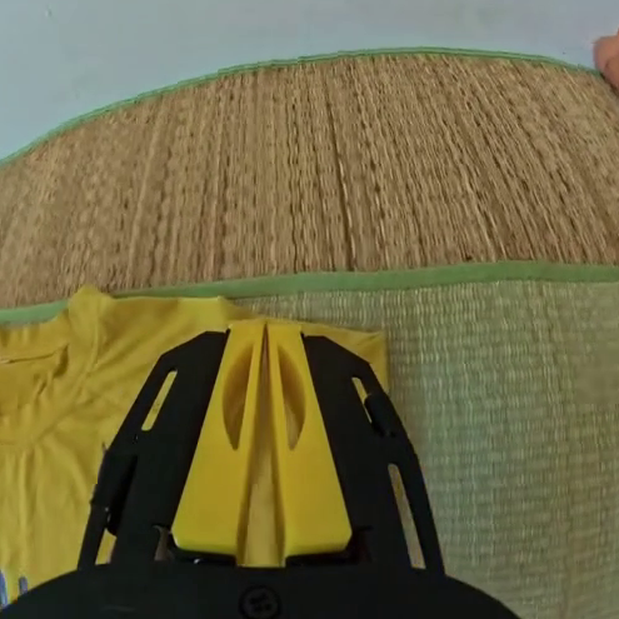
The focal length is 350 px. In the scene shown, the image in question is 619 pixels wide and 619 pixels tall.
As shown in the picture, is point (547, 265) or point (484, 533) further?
point (547, 265)

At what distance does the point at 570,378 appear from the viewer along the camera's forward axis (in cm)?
22.1

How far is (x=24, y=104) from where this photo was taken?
1.252 feet

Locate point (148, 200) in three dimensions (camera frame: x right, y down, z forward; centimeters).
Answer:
(-17.0, -12.0, 34.2)

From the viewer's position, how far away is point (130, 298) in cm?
28.2

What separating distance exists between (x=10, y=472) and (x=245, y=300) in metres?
0.300

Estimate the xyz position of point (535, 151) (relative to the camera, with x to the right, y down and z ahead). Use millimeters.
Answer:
(236, -163, 306)

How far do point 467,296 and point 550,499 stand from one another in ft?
0.522

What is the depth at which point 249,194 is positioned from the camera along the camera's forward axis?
0.322 metres

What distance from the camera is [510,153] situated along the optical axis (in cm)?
30.7

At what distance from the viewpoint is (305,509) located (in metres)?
0.062

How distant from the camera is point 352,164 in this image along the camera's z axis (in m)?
0.319

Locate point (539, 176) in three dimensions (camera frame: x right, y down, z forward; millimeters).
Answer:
(227, -130, 294)

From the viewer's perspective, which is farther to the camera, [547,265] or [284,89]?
[284,89]

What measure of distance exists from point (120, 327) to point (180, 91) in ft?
1.120

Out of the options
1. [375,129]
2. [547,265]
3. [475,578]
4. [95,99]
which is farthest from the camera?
[95,99]

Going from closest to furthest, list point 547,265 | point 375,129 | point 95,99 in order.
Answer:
point 547,265 → point 375,129 → point 95,99

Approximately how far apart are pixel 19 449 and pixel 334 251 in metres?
0.359

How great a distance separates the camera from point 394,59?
14.80 inches

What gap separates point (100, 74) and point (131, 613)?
0.575m

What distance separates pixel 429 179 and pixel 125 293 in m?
0.300

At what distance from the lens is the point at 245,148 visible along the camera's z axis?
0.346m

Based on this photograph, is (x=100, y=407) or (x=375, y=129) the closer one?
(x=100, y=407)
